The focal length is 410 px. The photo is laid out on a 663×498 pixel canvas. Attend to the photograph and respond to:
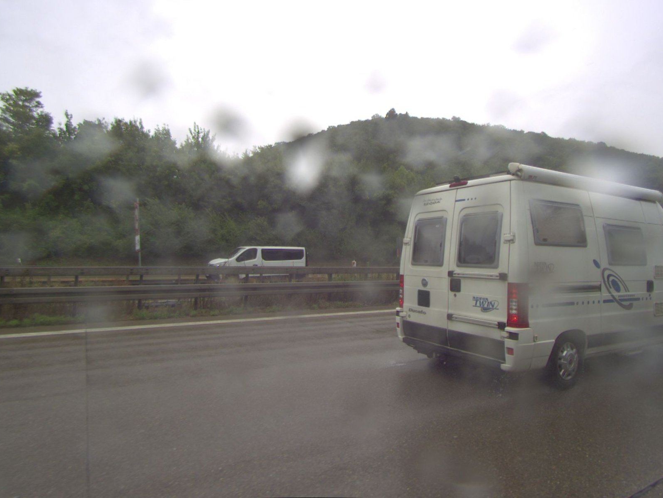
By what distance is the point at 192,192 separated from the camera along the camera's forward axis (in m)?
37.0

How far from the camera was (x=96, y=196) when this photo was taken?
35.3 m

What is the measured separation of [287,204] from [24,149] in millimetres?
21780

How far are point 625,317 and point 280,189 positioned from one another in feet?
115

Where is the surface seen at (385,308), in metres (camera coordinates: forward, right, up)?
(4.05, 0.53, -0.56)

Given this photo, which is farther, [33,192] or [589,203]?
[33,192]

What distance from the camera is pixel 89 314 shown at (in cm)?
829

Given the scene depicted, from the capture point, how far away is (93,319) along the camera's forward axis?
7.73m

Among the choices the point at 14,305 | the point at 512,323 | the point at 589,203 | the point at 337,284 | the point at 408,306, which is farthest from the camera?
the point at 14,305

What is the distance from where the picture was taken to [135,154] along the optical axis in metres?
35.1

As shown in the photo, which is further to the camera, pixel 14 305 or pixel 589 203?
pixel 14 305

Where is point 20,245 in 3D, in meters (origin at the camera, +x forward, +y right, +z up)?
(26.81, -21.09, 0.24)

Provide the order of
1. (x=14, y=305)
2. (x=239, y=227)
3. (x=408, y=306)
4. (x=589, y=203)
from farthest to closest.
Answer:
(x=239, y=227) → (x=14, y=305) → (x=589, y=203) → (x=408, y=306)

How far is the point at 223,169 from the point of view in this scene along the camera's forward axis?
36.5 metres

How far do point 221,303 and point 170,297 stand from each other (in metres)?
1.26

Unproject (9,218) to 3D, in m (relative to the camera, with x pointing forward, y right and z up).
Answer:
(26.91, -21.91, 1.95)

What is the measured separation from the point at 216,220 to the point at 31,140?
14.8 metres

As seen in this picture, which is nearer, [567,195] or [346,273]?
[346,273]

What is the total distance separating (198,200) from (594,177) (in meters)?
36.1

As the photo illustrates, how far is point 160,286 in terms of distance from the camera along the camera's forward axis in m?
9.44

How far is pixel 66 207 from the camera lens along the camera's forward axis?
3108cm

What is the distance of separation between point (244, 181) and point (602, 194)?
36359mm

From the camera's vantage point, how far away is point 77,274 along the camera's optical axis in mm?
9598
